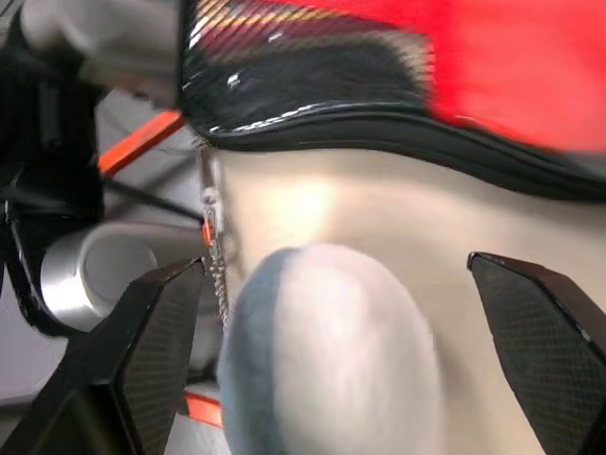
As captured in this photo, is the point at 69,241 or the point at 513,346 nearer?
the point at 513,346

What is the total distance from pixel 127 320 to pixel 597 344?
0.252 feet

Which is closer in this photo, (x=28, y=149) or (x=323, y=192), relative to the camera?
(x=323, y=192)

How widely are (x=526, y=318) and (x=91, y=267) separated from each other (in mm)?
287

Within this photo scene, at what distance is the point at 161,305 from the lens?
0.077 m

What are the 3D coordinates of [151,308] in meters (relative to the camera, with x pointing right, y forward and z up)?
(-0.027, 0.073, -0.015)

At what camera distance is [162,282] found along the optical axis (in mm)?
81

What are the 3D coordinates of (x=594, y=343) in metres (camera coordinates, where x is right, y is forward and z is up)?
(0.046, 0.065, -0.018)

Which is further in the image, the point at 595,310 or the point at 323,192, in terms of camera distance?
the point at 323,192

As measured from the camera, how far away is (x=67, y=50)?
0.295m

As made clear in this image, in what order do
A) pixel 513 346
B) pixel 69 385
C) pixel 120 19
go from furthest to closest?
1. pixel 120 19
2. pixel 513 346
3. pixel 69 385

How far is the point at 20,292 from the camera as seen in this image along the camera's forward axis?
0.294 meters

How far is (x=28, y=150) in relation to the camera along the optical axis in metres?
0.303

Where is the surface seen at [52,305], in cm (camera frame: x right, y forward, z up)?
(-17.9, 28.8, -5.6)

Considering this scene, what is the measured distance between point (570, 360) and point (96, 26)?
1.046 feet

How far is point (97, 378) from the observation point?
60 millimetres

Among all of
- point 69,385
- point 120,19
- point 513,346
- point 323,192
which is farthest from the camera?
point 120,19

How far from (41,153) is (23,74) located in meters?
0.060

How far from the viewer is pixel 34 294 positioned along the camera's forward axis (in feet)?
0.957

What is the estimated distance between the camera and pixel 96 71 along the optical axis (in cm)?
30.0

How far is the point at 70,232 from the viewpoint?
0.318 meters

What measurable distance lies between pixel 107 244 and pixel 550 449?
299 mm

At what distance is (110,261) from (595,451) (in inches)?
12.02
